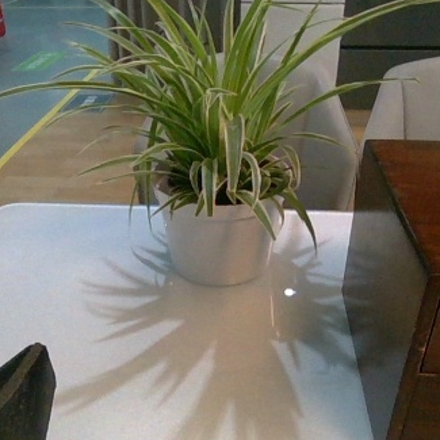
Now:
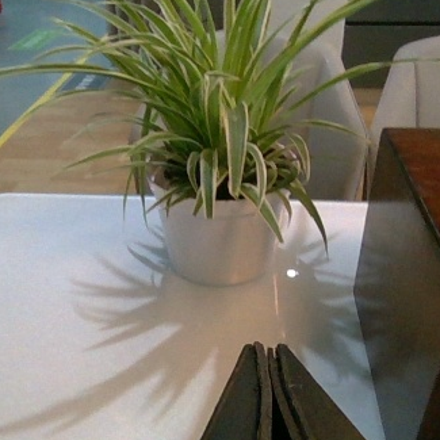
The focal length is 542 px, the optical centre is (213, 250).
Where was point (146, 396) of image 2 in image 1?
[151, 382]
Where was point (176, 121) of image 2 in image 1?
[179, 133]
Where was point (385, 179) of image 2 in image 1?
[366, 184]
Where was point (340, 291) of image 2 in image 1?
[330, 291]
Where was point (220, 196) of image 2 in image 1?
[219, 201]
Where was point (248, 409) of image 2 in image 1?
on the gripper
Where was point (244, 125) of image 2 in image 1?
[240, 134]
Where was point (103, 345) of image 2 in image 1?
[111, 338]
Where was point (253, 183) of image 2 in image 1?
[249, 189]
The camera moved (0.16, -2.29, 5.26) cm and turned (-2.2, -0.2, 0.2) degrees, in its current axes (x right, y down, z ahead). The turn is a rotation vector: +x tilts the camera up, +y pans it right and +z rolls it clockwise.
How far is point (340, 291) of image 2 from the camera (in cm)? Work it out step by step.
Match in image 1: (330, 291)
Lens distortion: small
With the camera's turn undone = (330, 291) rotated by (2.2, 0.2, -0.2) degrees = (332, 270)
Parallax in y = 270 - 291 = -21 px
Pixels from centre = 270 - 250 = 20 px
Depth = (focal length * move down - pixels from centre * move ahead) / parallax = (542 * (-2.29) - 20 * 5.26) / (-21) = (-1241.18 - 105.2) / (-21) = -1346.38 / (-21) = 64.1 cm
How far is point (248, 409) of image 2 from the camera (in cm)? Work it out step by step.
Match in image 1: it moves with the camera, so can't triangulate
Estimated depth: about 7.8 cm
